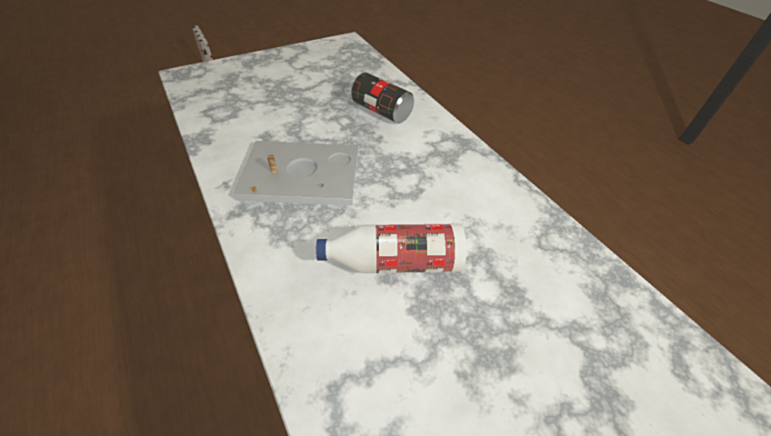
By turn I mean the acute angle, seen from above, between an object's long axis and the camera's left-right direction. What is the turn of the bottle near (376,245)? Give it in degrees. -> 3
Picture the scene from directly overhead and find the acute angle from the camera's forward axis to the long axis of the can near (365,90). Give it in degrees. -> 52
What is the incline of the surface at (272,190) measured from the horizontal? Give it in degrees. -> 0
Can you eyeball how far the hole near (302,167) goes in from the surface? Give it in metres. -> 0.007
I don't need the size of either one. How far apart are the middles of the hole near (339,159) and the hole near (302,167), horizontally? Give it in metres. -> 0.067
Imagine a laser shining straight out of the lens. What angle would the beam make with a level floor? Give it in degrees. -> 48
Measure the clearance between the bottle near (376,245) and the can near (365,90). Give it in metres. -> 0.297
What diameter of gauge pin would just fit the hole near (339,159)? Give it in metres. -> 0.040
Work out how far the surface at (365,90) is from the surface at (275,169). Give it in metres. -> 0.260
